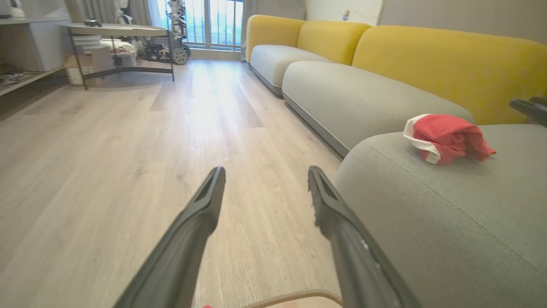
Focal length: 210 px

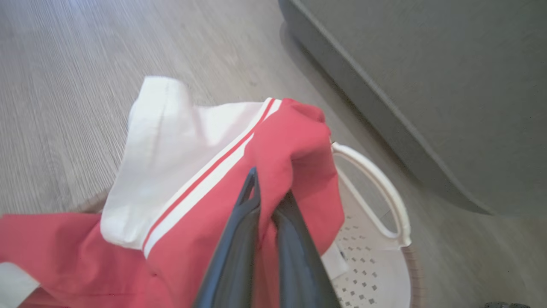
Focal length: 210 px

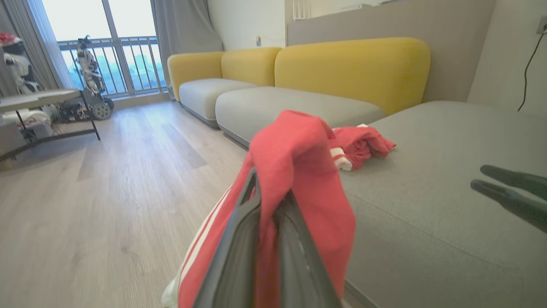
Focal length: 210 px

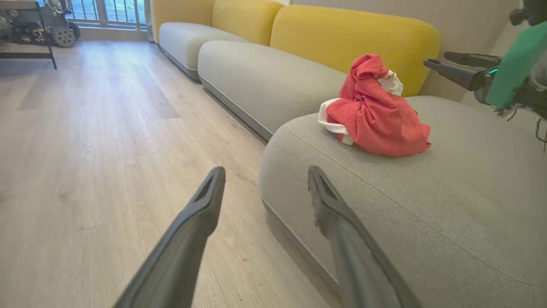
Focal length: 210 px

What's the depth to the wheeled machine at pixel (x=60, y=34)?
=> Close to 1.985 metres.
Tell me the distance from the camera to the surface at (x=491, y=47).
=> That's 0.968 metres.
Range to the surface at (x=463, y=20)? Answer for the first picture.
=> I'd say 1.196 metres.
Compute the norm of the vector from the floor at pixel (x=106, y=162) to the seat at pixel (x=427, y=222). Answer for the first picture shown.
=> About 1.142 metres, straight-line.
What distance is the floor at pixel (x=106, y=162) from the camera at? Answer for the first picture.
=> 0.897 metres.
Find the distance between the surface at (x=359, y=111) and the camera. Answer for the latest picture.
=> About 0.398 metres from the camera.
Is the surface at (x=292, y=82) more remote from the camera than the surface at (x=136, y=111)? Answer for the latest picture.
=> no
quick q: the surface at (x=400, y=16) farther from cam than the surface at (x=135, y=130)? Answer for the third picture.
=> no
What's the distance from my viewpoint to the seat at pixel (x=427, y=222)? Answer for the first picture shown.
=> Looks like 0.387 metres.
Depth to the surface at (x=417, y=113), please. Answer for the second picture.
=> Its depth is about 0.272 metres.
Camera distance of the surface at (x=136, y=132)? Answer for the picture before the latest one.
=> Somewhere near 2.008 metres.
